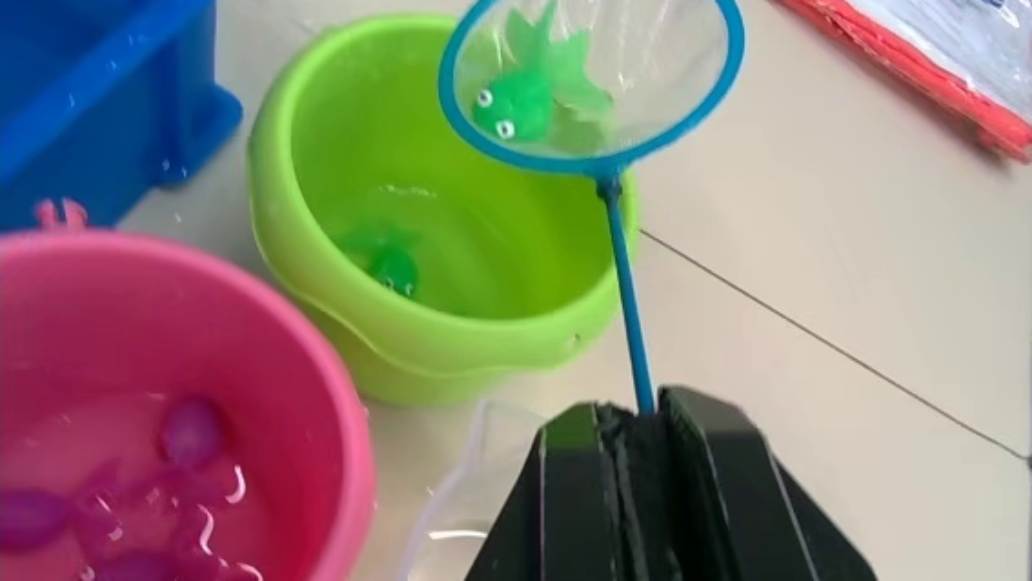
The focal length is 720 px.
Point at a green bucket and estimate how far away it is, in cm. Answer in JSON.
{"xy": [437, 237], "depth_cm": 27.1}
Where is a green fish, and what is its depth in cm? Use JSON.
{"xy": [528, 93], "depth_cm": 18.4}
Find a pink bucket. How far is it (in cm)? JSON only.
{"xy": [164, 507], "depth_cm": 20.4}
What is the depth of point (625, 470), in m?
0.07
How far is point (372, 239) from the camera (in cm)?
25.7
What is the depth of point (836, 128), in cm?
43.5
